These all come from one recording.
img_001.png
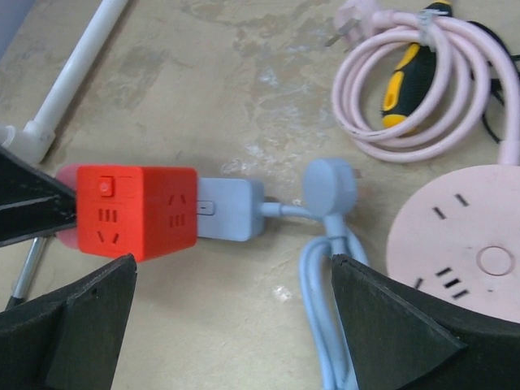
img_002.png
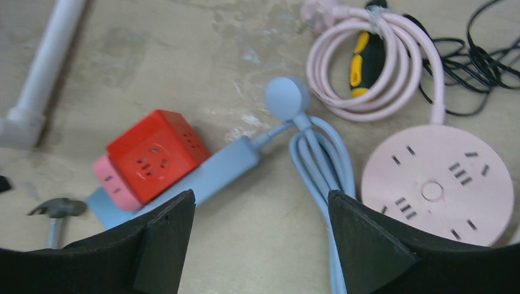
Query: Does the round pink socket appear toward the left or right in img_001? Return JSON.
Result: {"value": "left"}
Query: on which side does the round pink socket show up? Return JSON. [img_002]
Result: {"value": "right"}
